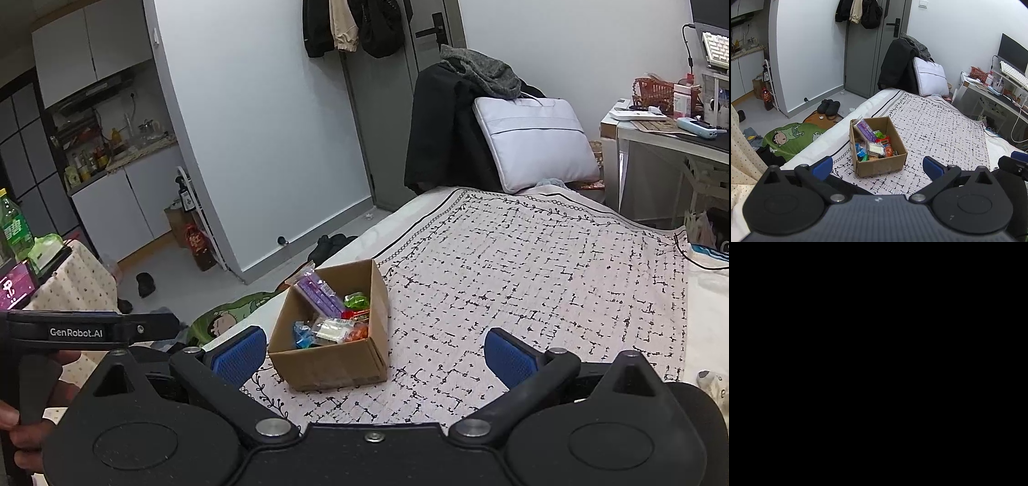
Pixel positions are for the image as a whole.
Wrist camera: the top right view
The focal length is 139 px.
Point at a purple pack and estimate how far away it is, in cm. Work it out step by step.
Position in the image: (865, 130)
Edges: (856, 120), (874, 142)
Size in the image = √((874 − 856)² + (142 − 120)²) = 28 px
True size ≈ 10.3 cm
Depth = focal length × true size / size in the image = 139 × 10.3 / 28 = 51.1 cm
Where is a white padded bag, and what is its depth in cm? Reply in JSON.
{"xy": [931, 76], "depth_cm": 88.8}
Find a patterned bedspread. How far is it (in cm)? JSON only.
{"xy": [944, 134], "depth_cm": 60.8}
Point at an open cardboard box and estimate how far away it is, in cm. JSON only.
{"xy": [879, 166], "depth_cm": 38.8}
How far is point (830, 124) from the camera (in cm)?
124.2
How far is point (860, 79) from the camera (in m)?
1.658
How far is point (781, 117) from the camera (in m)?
1.221
